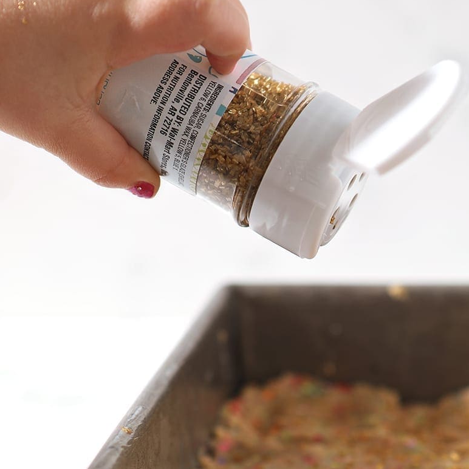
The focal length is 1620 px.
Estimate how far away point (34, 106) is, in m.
0.51
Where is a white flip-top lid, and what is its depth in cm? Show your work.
Position in the image: (347, 155)
Edge pixels: (256, 229), (459, 65)
Apparent size = √((459 - 256)² + (229 - 65)²) = 261 px
Real size ≈ 8.2 cm
Depth = focal length × real size / apparent size = 1620 × 8.2 / 261 = 50.9 cm
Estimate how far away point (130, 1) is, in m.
0.50
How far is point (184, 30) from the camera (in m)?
0.50
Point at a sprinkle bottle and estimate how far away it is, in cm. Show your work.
Position in the image: (271, 136)
Edge pixels: (101, 110), (415, 150)
Apparent size = √((415 - 101)² + (150 - 110)²) = 317 px
Real size ≈ 10.0 cm
Depth = focal length × real size / apparent size = 1620 × 10.0 / 317 = 51.1 cm
